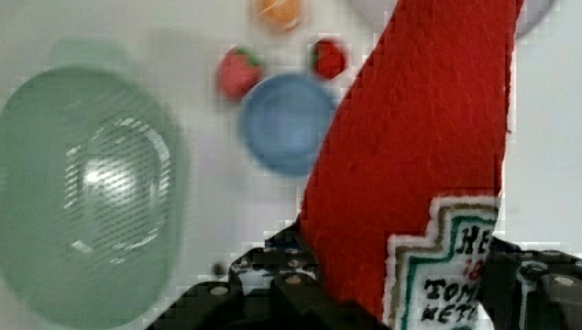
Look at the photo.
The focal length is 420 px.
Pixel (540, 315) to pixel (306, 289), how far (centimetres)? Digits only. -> 5.8
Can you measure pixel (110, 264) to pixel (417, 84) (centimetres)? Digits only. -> 41.4
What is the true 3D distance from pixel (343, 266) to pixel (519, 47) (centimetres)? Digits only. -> 46.7
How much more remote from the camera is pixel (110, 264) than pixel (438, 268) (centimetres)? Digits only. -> 31.7
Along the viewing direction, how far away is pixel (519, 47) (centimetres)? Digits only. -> 48.9
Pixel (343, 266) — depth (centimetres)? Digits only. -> 12.3
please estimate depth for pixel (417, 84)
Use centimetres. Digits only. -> 11.5
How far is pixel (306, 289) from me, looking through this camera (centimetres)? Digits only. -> 10.4
